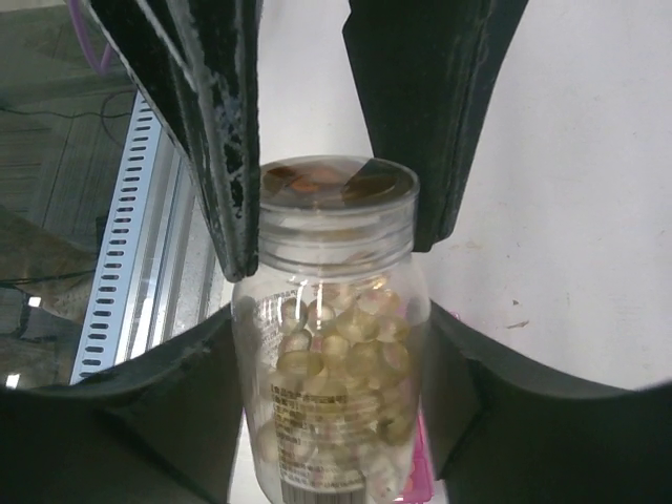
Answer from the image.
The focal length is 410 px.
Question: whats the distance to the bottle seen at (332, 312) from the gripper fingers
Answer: Approximately 0.066 meters.

